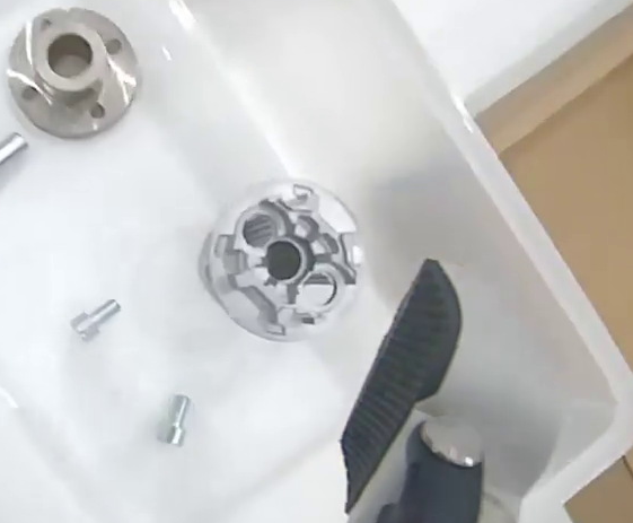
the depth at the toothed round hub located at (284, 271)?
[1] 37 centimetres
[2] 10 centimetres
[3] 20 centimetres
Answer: [3]
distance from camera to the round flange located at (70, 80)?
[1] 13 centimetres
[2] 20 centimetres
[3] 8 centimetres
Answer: [2]
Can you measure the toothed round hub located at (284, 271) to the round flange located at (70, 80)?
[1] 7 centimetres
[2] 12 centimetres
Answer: [2]
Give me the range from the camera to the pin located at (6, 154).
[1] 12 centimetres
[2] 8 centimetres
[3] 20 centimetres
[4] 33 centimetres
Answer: [3]
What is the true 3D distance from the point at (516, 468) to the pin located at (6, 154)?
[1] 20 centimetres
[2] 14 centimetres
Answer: [1]
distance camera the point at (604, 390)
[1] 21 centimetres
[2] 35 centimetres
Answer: [1]
